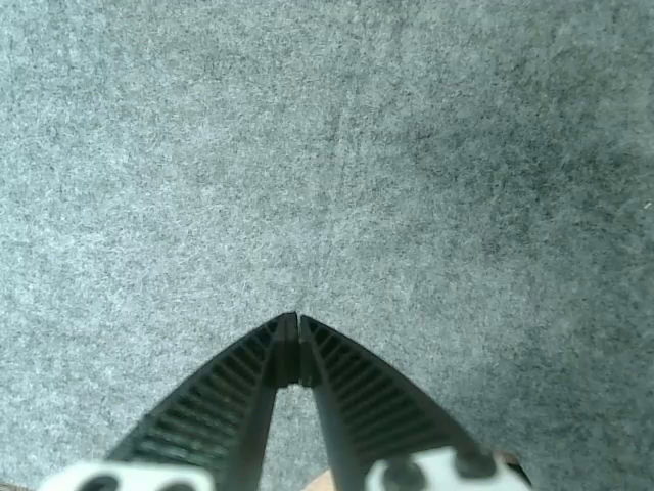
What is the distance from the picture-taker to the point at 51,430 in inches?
10.52

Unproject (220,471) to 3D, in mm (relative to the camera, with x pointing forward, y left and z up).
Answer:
(75, 17, -36)

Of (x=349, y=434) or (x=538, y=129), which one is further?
(x=538, y=129)

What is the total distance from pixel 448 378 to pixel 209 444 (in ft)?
0.588

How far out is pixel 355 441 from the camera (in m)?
0.082

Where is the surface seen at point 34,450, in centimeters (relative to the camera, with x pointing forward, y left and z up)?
(27.0, 17.1, -11.9)

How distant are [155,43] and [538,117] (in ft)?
0.620

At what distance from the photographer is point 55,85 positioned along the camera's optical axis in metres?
0.239

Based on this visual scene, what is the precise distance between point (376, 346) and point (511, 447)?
0.284ft

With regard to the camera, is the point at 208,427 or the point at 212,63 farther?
the point at 212,63

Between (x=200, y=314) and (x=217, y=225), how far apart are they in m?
0.049

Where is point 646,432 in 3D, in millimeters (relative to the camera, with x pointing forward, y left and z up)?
(232, -162, -94)

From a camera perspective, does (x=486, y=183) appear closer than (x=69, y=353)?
Yes

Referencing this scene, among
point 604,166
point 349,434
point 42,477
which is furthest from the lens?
point 42,477

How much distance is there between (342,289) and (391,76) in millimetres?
107

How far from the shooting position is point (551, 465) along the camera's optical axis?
0.783ft

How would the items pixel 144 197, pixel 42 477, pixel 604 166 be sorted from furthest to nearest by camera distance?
pixel 42 477 > pixel 144 197 > pixel 604 166

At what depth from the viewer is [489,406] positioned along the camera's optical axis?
0.237 metres

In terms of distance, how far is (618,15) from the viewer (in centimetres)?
20.7

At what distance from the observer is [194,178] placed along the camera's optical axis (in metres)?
0.238

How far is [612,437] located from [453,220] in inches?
5.43

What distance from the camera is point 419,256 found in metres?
0.231

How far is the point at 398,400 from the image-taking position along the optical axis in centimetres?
9.2
